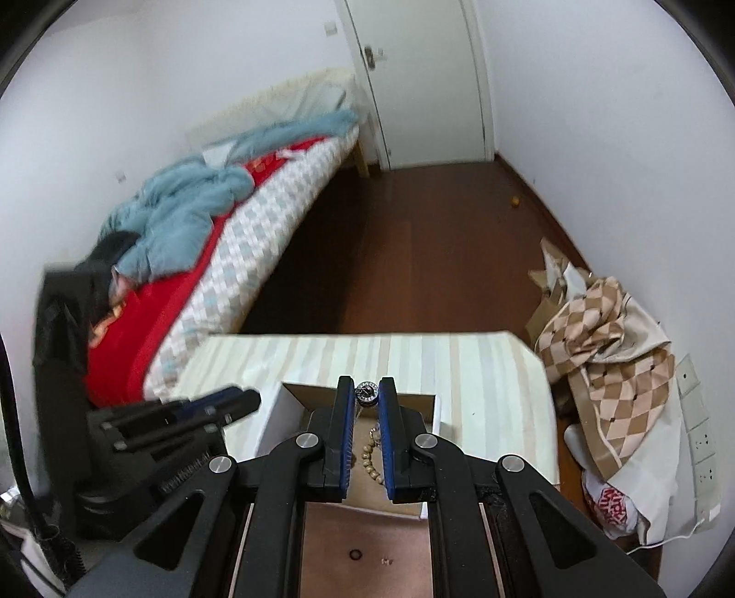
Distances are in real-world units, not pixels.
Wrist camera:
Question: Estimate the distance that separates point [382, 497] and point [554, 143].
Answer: 141.8 centimeters

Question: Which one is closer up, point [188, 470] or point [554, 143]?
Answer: point [188, 470]

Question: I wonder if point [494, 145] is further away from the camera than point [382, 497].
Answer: yep

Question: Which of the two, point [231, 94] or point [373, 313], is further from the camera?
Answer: point [231, 94]

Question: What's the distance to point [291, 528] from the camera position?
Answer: 4.4 centimeters

